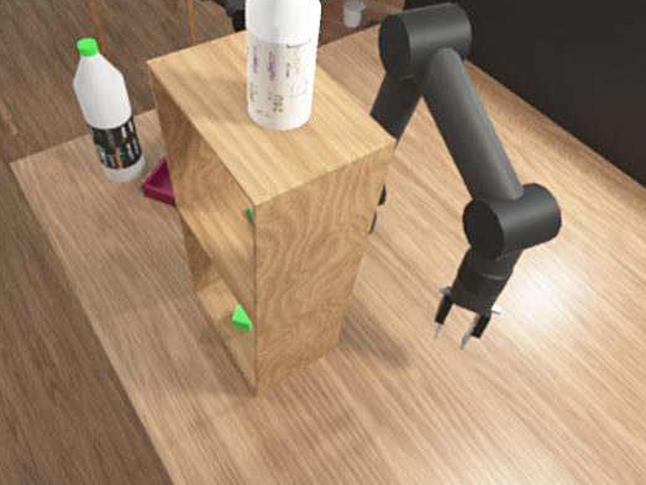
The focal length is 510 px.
Please report the distance between the lens and the bottle at x=282, y=38. Use m. Leave out the unit. Answer: 0.411
Is the spot at pixel x=69, y=24 nearer the camera than the spot at pixel x=562, y=244, or is it the reverse? Answer: spot at pixel x=562, y=244
Please report the distance between the lens and the spot at pixel x=73, y=114. Use m. Leave out the unit. Answer: 2.019
